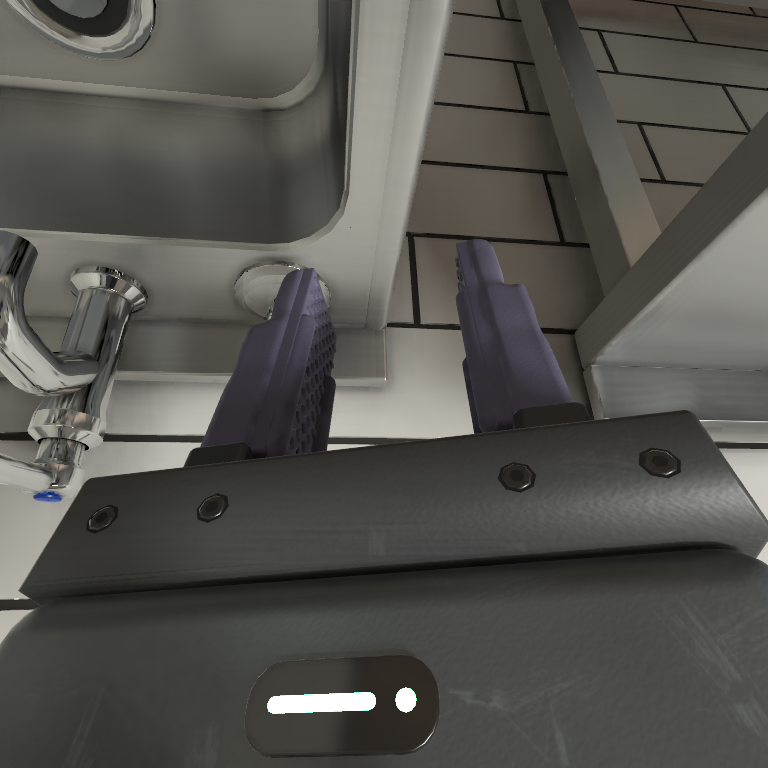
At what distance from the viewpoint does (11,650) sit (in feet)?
0.18

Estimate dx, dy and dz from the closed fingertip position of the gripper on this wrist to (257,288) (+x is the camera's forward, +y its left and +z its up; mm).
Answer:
(167, 89, 36)

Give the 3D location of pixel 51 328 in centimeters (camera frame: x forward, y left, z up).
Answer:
(34.5, 24.8, 4.1)

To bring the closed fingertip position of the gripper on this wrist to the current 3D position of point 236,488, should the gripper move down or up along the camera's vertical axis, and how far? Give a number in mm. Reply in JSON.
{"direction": "down", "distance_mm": 45}

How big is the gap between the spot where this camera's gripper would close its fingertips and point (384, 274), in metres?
0.17

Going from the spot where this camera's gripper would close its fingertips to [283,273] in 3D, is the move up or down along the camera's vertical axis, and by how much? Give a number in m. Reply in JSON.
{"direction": "up", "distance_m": 0.044}

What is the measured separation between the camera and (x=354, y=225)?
0.914 ft

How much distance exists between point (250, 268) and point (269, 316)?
0.110ft

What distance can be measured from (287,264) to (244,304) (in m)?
0.05

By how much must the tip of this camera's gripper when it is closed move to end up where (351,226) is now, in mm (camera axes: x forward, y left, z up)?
(129, 22, 66)

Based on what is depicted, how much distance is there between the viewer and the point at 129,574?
0.06 meters

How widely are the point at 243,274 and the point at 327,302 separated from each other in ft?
0.20

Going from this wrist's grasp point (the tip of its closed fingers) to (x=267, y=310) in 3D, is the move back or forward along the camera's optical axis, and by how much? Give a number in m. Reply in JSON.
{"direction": "forward", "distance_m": 0.169}

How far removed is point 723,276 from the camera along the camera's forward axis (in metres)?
0.29

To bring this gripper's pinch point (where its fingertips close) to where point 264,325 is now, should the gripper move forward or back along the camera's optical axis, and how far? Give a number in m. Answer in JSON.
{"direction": "back", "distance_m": 0.029}

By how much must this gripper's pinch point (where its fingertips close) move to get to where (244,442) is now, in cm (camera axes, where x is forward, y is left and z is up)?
(-6.1, 3.0, -4.1)

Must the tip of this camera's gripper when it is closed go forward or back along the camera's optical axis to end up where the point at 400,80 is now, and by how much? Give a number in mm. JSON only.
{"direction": "forward", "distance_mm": 53}

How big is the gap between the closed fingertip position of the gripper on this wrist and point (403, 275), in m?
0.28

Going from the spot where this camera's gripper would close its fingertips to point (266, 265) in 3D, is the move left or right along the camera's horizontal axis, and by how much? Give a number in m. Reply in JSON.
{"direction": "left", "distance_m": 0.079}

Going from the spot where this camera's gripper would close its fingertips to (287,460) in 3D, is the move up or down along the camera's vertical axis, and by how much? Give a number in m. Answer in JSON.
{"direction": "down", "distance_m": 0.041}
